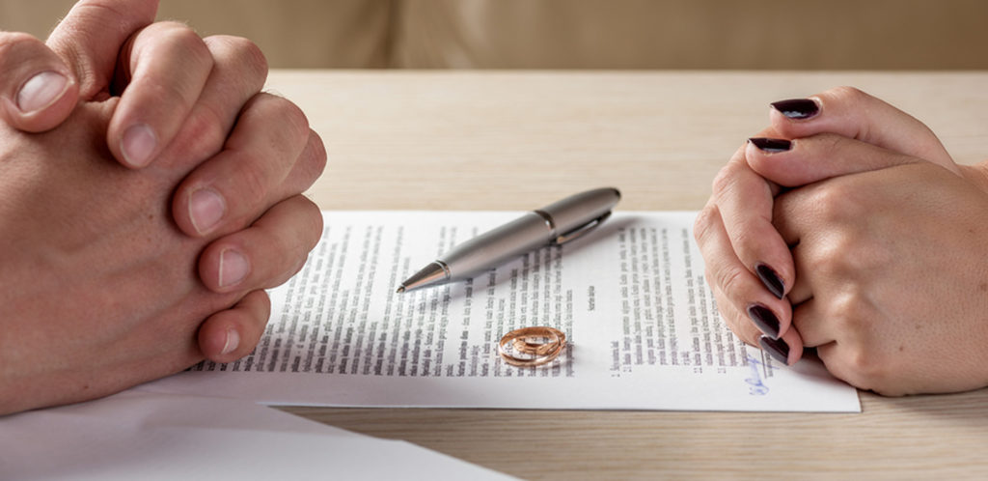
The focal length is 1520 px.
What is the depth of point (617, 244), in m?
0.637
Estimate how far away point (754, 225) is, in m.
0.548
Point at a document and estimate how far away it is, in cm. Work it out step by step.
Position in the image: (461, 325)
Edges: (150, 384), (852, 389)
Size in pixels = √((852 - 150)² + (389 - 384)²) = 702 px
Actual size ≈ 26.1 cm
Distance = focal length · actual size / size in pixels = 1520 · 26.1 / 702 = 56.5 cm
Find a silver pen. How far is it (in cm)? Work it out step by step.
Position in the image: (519, 237)
Edges: (398, 288), (619, 195)
Size in pixels = √((619 - 398)² + (288 - 195)²) = 240 px
Actual size ≈ 9.9 cm
Distance = focal length · actual size / size in pixels = 1520 · 9.9 / 240 = 62.7 cm
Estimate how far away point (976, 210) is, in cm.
52.8
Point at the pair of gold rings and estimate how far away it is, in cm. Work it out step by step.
Position in the image: (532, 346)
Edges: (497, 351), (565, 341)
Size in pixels = √((565 - 497)² + (351 - 341)²) = 69 px
Actual size ≈ 2.5 cm
Distance = focal length · actual size / size in pixels = 1520 · 2.5 / 69 = 55.1 cm
